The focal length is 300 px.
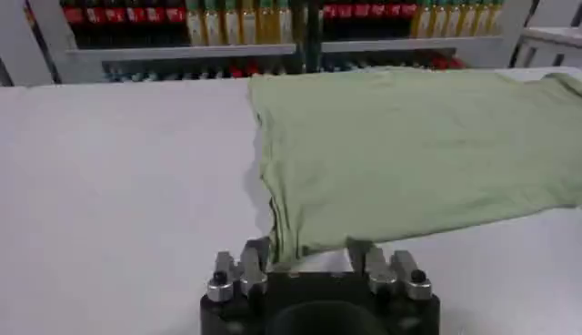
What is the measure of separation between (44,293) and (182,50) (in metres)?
1.163

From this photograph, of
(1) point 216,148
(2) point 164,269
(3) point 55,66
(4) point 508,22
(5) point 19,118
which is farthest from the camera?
(4) point 508,22

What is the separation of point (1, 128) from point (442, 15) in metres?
1.531

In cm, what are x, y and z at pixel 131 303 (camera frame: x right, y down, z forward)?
(-10.5, 8.6, 19.4)

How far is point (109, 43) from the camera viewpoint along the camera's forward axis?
1.157 metres

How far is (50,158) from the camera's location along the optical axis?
0.347 meters

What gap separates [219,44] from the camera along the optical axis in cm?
122.3

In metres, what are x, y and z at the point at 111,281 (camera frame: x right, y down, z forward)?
(-0.126, 0.077, 0.208)

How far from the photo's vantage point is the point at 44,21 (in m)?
1.064

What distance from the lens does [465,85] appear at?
58.9cm

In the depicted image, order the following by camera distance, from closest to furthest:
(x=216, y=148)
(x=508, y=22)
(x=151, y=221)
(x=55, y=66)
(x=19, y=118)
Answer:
(x=151, y=221) → (x=216, y=148) → (x=19, y=118) → (x=55, y=66) → (x=508, y=22)

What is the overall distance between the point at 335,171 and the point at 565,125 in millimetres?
386

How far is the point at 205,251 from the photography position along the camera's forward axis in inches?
9.17

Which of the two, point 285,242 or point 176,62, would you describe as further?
point 176,62

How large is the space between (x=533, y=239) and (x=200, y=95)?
499mm

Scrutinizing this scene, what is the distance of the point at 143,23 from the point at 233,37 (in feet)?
1.119

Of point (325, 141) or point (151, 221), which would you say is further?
point (325, 141)

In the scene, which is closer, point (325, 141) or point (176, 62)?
point (325, 141)

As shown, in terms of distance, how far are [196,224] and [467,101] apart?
1.639 feet

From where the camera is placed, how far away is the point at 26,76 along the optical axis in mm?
1681

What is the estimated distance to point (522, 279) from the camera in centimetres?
21.5

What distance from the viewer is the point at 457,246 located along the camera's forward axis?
0.241 metres

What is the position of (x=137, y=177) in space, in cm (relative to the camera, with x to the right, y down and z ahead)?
(-16.3, 0.7, 31.5)
